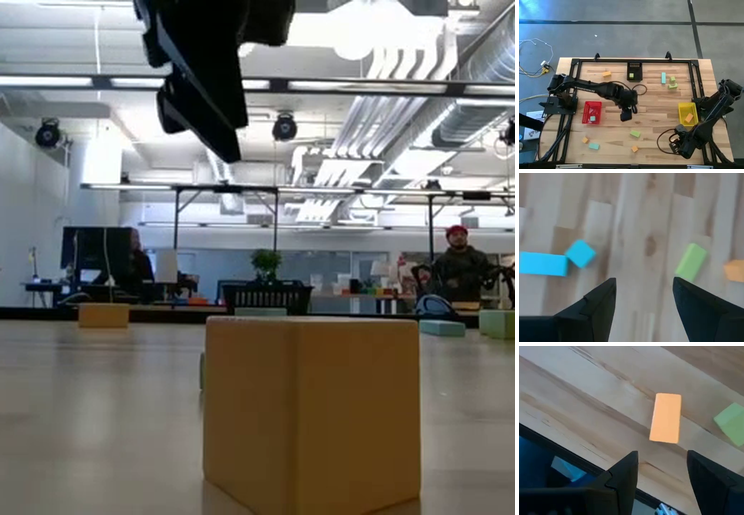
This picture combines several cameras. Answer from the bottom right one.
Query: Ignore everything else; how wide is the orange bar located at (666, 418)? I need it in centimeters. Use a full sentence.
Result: The true width of the orange bar located at (666, 418) is 2.8 cm.
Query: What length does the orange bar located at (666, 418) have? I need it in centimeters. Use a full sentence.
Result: The true length of the orange bar located at (666, 418), not its pixel size, is 5.2 cm.
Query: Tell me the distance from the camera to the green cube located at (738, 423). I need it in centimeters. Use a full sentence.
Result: The green cube located at (738, 423) sits 14.6 cm from the camera.
